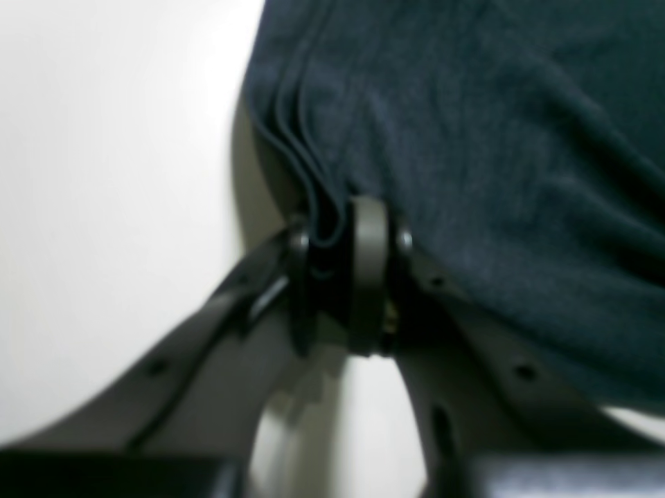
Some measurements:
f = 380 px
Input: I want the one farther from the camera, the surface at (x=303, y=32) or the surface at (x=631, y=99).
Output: The surface at (x=631, y=99) is the more distant one.
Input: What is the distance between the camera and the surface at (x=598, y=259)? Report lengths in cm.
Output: 15.0 cm or so.
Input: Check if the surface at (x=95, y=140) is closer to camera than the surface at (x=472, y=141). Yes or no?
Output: yes
